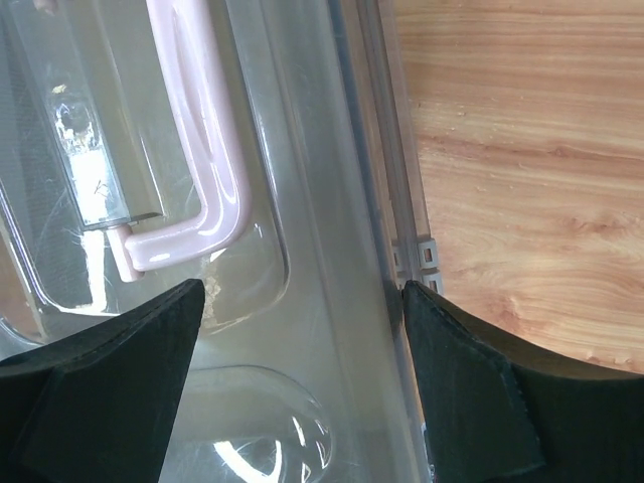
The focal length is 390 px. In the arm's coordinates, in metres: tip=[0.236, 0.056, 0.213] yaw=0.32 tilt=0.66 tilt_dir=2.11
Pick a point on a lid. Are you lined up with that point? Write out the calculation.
Lid: pixel (211, 153)
Going straight down, the gripper lands at: (348, 210)
Error right in the picture ≈ -0.029 m
Error up in the picture ≈ 0.051 m
Picture right, in the arm's axes = (cos(yaw), sin(yaw)) = (cos(0.32), sin(0.32)) = (0.949, 0.315)
Picture up, in the arm's axes = (-sin(yaw), cos(yaw)) = (-0.315, 0.949)
Move = error right × picture right + error up × picture up = -0.029 × (0.949, 0.315) + 0.051 × (-0.315, 0.949) = (-0.044, 0.039) m
Target = tip + move = (0.236, 0.056) + (-0.044, 0.039) = (0.192, 0.095) m
Length of the move = √((-0.044)² + 0.039²) = 0.059 m
Lined up (within 0.02 m)? 0.059 ≥ 0.02, so no
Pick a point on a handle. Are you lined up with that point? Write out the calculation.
Handle: pixel (182, 24)
Going straight down, the gripper lands at: (348, 210)
Error right in the picture ≈ -0.035 m
Error up in the picture ≈ 0.089 m
Picture right, in the arm's axes = (cos(yaw), sin(yaw)) = (cos(0.32), sin(0.32)) = (0.949, 0.315)
Picture up, in the arm's axes = (-sin(yaw), cos(yaw)) = (-0.315, 0.949)
Move = error right × picture right + error up × picture up = -0.035 × (0.949, 0.315) + 0.089 × (-0.315, 0.949) = (-0.061, 0.073) m
Target = tip + move = (0.236, 0.056) + (-0.061, 0.073) = (0.175, 0.129) m
Length of the move = √((-0.061)² + 0.073²) = 0.095 m
Lined up (within 0.02 m)? 0.095 ≥ 0.02, so no
